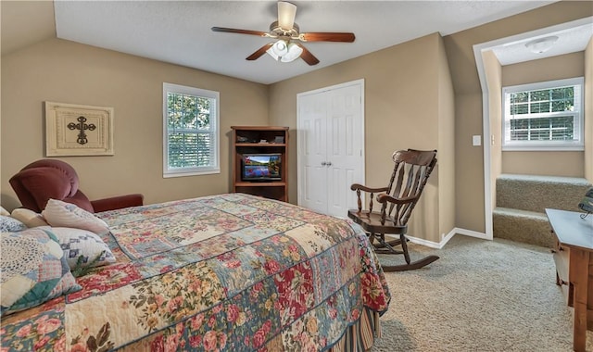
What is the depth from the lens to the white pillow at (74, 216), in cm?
116.3
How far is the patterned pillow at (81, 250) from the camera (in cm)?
94.3
